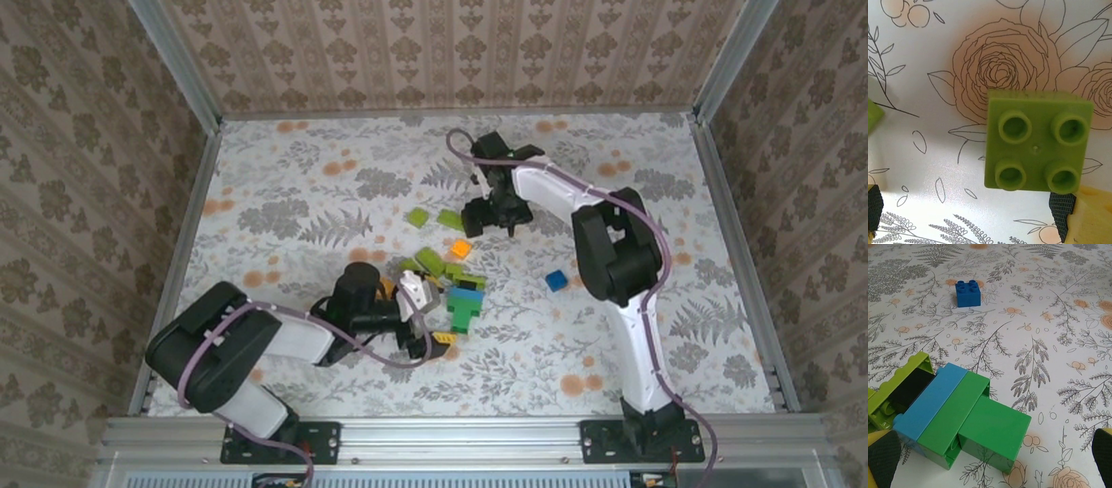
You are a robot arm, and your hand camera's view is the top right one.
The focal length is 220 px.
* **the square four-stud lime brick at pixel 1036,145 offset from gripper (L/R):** 2.1 cm right
